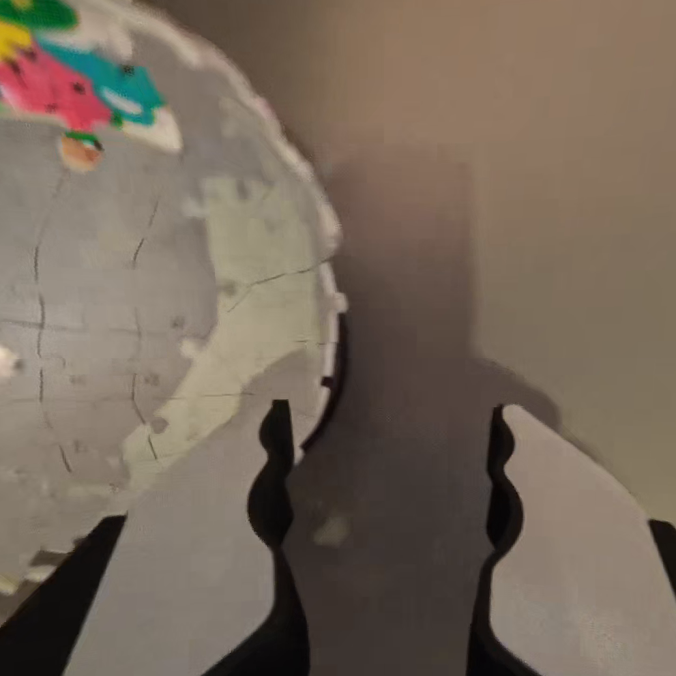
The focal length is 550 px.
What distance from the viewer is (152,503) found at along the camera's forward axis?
0.092 m

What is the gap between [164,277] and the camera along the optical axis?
129mm

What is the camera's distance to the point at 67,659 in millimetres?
64

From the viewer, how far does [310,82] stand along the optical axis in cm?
21.6

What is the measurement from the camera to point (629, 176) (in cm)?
17.7

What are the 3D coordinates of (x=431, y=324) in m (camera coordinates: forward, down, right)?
(0.189, -0.003, 0.033)

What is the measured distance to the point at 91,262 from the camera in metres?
0.112

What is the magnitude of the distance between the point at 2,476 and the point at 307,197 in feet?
0.282

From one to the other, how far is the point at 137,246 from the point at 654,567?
0.364 ft

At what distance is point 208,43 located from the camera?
0.231 metres

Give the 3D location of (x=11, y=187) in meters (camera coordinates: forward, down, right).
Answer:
(0.091, -0.020, -0.047)

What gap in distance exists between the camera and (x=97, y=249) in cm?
11.3

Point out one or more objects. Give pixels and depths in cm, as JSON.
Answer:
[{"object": "puzzle ball", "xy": [32, 280], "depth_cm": 10.0}]
